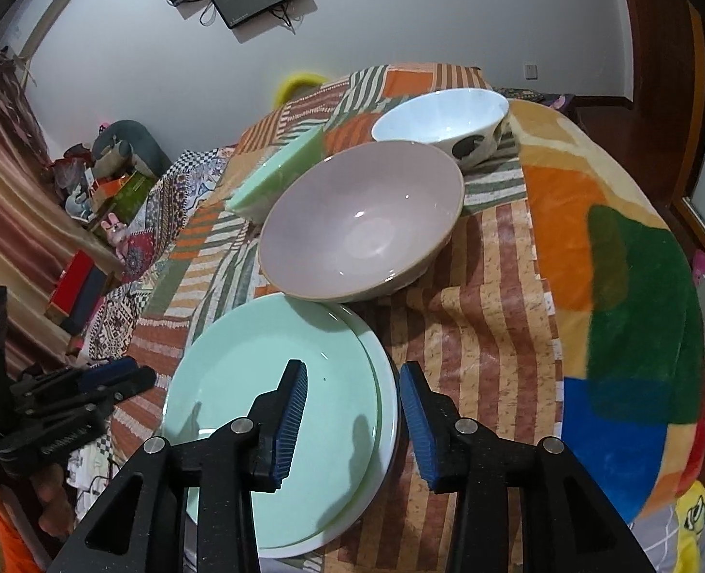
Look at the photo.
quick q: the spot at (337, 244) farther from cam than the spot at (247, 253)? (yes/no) No
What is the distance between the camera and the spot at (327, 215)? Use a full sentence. The spot at (327, 215) is at a depth of 9.9 inches.
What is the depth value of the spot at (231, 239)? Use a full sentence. The spot at (231, 239) is at a depth of 14.4 inches.
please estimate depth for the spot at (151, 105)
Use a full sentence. The camera is separated from the spot at (151, 105) by 45.5 inches.
